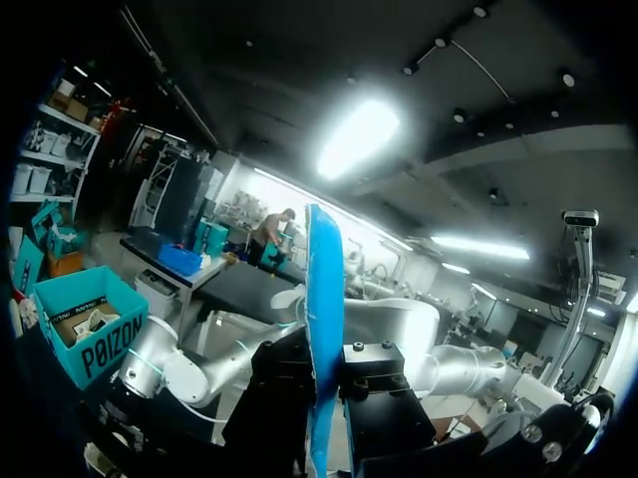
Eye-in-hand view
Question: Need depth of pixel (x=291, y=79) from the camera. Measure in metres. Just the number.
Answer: 1.813

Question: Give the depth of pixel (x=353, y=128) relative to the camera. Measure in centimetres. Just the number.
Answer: 181.0

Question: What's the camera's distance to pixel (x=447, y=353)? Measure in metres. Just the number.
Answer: 0.345

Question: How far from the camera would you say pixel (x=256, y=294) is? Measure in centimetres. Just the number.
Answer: 151.7

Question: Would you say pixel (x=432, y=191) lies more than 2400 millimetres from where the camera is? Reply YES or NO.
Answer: YES

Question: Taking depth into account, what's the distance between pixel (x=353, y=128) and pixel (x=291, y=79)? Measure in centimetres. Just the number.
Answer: 103.1

